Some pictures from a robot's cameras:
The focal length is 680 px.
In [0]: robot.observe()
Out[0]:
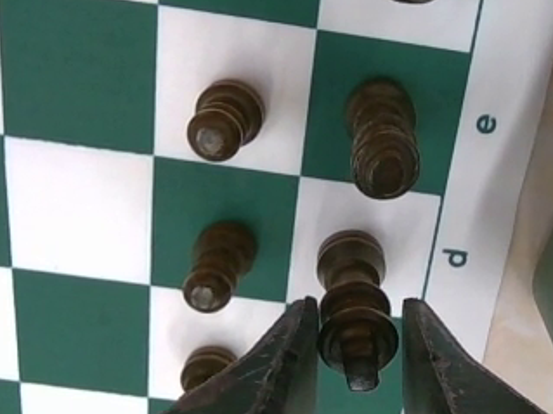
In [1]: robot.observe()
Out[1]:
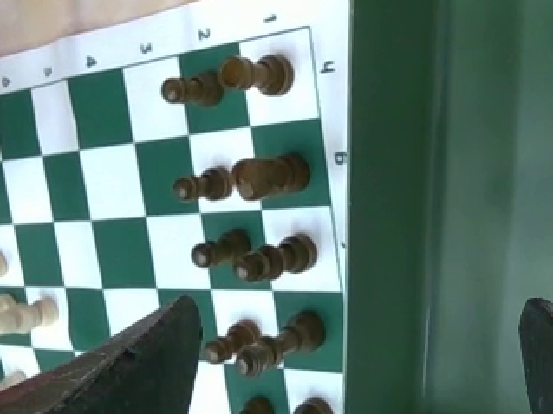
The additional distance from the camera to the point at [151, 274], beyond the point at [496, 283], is 4.3 inches.
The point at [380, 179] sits 8.9 inches from the camera.
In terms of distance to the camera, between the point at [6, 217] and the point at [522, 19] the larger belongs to the point at [6, 217].
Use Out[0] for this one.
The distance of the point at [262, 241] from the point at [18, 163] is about 2.5 inches.
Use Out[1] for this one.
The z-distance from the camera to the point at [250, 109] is 12.0 inches.
